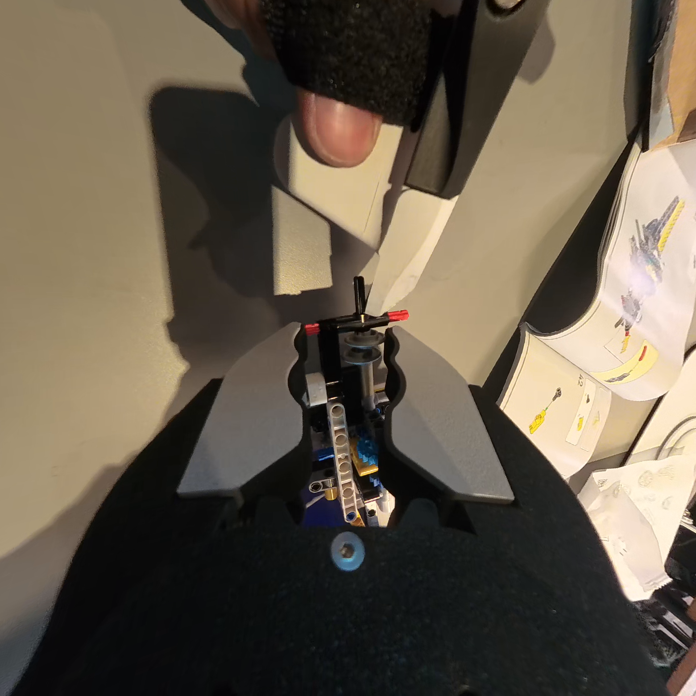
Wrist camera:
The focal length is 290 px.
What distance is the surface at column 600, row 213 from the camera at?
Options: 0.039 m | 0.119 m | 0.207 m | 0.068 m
0.207 m
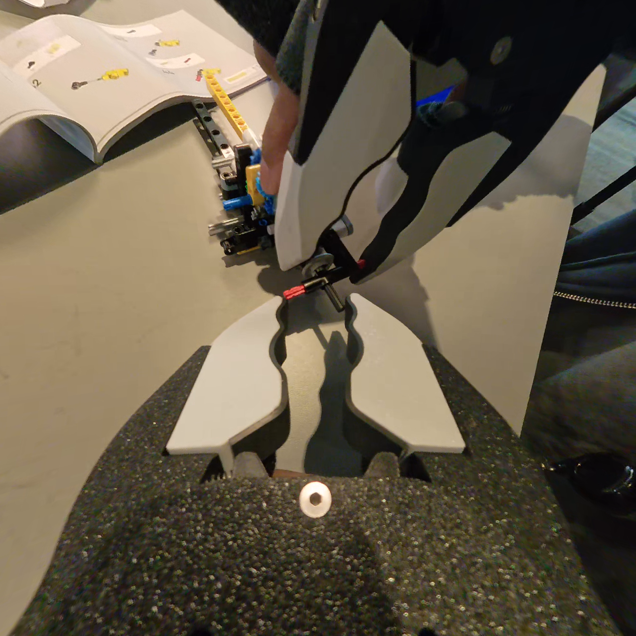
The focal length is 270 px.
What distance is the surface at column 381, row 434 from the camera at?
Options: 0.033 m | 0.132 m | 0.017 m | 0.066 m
0.066 m
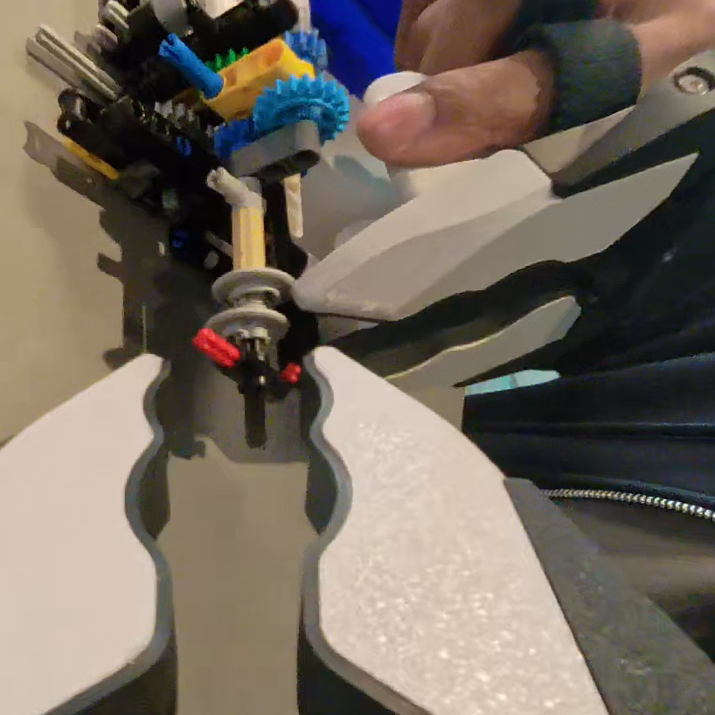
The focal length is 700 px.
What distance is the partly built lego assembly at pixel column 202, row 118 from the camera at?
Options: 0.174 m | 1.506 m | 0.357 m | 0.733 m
0.174 m
